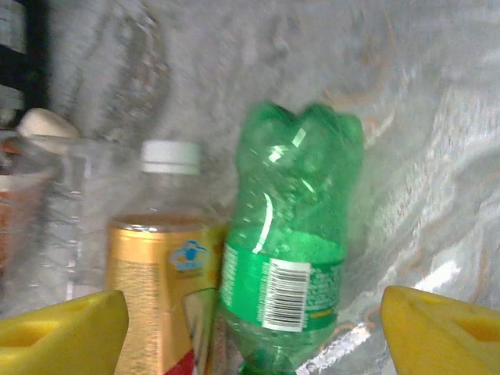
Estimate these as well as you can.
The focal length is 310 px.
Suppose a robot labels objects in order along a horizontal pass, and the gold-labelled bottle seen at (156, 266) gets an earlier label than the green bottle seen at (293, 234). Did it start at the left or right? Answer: left
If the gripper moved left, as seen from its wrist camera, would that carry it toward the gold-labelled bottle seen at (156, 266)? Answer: yes
